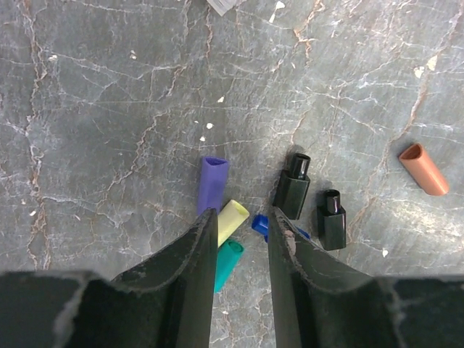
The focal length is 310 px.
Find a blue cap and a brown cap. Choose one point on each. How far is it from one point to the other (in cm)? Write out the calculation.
Blue cap: at (259, 222), depth ≈ 16.5 cm
Brown cap: at (415, 159), depth ≈ 15.8 cm
Offset in the image plane ≈ 8.5 cm
Depth offset = 16.5 − 15.8 = 0.7 cm
Distance = √(offset in the image plane² + depth offset²) = √(8.5² + 0.7²) = 8.5 cm
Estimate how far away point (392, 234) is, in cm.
18.7
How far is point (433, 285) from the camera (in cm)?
3.4
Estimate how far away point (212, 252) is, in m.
0.122
